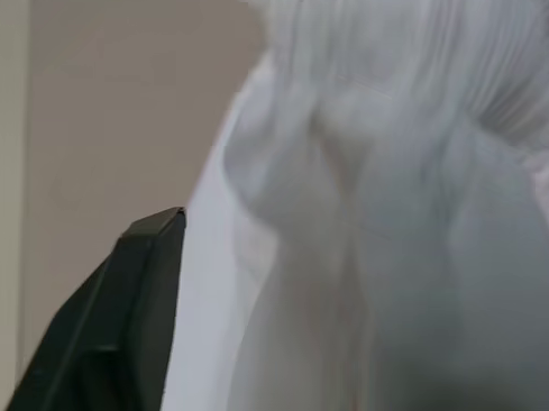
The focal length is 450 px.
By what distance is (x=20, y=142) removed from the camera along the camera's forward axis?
0.370 m

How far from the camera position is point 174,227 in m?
0.091

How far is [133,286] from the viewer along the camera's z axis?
0.069 m

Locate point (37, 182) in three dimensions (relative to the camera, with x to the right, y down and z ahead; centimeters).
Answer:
(-18.6, -1.8, 33.7)

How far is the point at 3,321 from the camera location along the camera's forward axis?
11.17 inches

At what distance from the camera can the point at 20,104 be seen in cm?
39.9

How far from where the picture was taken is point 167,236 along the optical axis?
0.083m

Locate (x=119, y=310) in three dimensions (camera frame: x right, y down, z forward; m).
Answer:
(-0.023, 0.016, 0.066)

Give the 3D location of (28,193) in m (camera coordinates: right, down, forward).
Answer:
(-0.192, -0.009, 0.334)

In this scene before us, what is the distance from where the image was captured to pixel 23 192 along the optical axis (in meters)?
0.337

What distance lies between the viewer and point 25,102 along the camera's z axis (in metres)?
0.399

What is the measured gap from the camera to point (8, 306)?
0.289 meters
